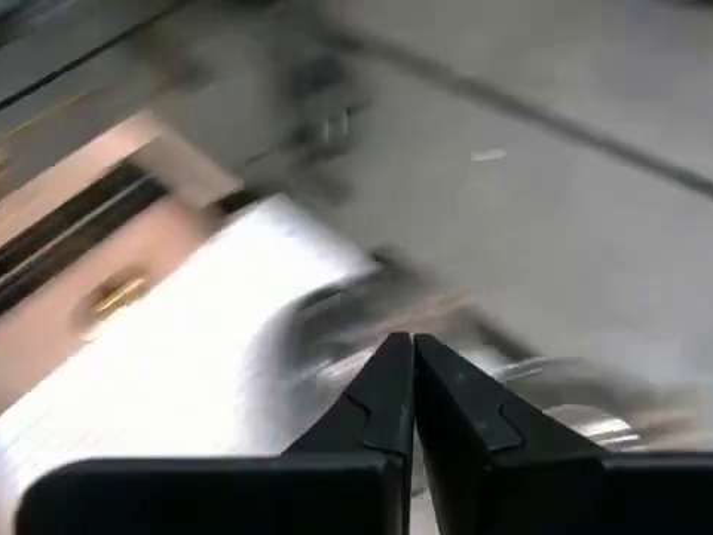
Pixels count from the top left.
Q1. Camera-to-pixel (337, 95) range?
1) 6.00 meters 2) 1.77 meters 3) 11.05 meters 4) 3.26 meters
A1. 2) 1.77 meters

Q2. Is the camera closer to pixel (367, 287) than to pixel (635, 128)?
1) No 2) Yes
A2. 2) Yes

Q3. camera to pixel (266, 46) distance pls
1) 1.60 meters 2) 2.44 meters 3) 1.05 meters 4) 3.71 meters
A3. 2) 2.44 meters

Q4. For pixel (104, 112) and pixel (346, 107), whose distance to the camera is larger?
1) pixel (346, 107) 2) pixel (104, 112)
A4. 2) pixel (104, 112)

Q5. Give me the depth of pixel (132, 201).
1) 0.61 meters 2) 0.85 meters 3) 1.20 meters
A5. 1) 0.61 meters

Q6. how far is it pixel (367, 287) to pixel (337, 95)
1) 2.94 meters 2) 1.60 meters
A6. 2) 1.60 meters

